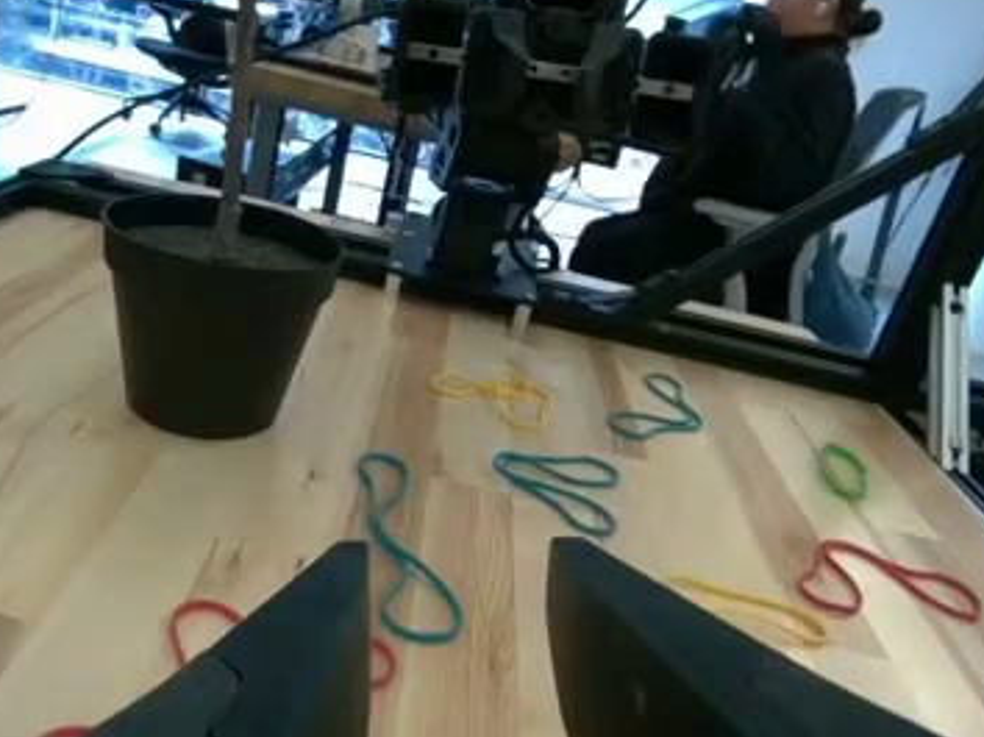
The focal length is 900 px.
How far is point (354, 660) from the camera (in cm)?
8.1
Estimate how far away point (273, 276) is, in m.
0.42
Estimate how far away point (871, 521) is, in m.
0.54
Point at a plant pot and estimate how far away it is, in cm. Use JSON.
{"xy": [218, 315], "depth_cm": 41.8}
